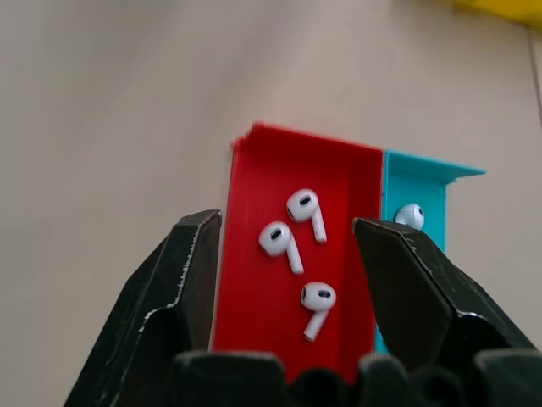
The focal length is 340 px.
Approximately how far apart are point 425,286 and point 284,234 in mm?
118

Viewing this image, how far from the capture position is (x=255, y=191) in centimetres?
18.7

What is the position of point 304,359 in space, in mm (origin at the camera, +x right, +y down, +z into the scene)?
(21, 88, 184)

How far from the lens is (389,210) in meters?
0.208

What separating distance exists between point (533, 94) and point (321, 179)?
0.215 meters

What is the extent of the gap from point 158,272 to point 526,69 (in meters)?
0.336

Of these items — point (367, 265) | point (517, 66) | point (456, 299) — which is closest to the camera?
point (456, 299)

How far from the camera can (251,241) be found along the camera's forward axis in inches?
7.24

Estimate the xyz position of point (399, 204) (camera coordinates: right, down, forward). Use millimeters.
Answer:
(84, 2, 211)

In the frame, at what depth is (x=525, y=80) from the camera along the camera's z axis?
10.65 inches

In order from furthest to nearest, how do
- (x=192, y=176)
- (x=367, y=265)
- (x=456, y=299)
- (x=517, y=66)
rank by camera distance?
(x=517, y=66) > (x=192, y=176) > (x=367, y=265) > (x=456, y=299)

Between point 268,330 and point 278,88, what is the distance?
13.9cm

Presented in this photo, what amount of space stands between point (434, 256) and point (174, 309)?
0.054 metres

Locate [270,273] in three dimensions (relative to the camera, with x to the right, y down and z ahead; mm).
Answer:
(2, 39, 185)

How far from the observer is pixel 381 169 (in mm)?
187

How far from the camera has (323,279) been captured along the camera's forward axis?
193 millimetres

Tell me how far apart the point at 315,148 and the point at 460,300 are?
135mm

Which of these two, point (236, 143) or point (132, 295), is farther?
point (236, 143)

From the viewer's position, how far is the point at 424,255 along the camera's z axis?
70mm

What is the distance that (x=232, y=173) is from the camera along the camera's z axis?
18.5 centimetres

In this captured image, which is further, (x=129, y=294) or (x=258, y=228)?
(x=258, y=228)

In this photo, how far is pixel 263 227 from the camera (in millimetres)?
187

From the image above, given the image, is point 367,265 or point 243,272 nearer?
point 367,265
